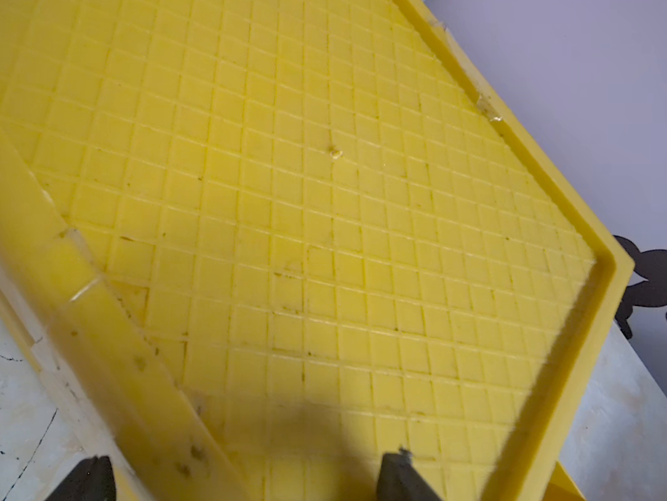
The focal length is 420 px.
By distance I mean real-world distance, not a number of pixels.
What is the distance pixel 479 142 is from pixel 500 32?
0.58m

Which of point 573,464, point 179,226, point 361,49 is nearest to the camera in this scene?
point 179,226

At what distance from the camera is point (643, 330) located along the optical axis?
27.55 inches

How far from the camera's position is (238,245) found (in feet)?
0.33

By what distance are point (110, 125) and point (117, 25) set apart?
3.2 centimetres

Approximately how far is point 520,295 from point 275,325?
0.303ft

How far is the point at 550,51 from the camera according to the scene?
0.64 metres

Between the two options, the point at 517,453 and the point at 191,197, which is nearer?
the point at 191,197

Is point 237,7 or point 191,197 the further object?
point 237,7

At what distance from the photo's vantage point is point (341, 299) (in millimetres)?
113

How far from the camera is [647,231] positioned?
653 millimetres

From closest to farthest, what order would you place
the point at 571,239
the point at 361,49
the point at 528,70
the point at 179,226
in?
1. the point at 179,226
2. the point at 361,49
3. the point at 571,239
4. the point at 528,70

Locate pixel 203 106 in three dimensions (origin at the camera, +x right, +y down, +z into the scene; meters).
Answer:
(-0.036, -0.038, 0.111)

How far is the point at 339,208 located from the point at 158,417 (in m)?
0.07

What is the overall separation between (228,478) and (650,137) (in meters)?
0.69

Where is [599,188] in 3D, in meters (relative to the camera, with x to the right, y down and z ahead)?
(0.344, -0.080, 0.668)

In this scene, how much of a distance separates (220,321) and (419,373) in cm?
5.5

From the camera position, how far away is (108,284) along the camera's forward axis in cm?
7.6

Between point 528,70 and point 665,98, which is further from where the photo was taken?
point 528,70

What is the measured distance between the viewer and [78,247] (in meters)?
0.07

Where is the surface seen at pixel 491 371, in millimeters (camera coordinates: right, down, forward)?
(42, 32, 133)

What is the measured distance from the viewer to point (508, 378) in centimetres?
13.6

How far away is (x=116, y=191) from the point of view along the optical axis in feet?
0.29
